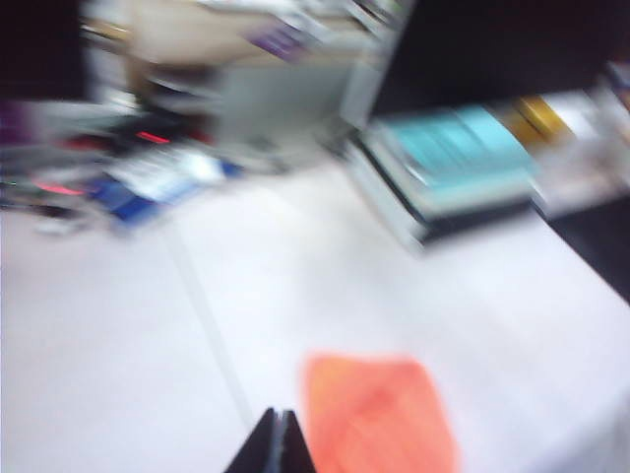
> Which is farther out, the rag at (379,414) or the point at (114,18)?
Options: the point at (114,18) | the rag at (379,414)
the point at (114,18)
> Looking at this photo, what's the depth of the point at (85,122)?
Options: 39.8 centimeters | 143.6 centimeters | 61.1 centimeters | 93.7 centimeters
61.1 centimeters
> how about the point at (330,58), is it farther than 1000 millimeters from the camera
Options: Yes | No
No
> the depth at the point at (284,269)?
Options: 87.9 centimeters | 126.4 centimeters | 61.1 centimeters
61.1 centimeters
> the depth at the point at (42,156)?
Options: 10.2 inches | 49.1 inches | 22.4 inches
22.4 inches
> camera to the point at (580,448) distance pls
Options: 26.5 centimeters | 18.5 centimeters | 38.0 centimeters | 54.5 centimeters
54.5 centimeters
